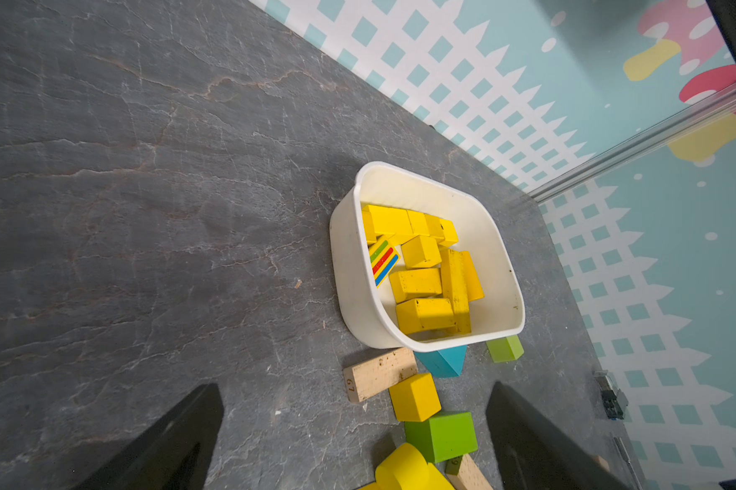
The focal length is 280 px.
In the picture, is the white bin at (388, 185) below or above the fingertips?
above
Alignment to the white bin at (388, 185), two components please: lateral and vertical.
3.9 cm right, then 0.6 cm up
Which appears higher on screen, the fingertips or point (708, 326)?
point (708, 326)
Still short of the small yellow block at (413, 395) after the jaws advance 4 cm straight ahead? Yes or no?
yes
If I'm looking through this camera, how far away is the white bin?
29.4 cm
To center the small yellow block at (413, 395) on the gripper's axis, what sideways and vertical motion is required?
5.1 cm right, then 12.3 cm down
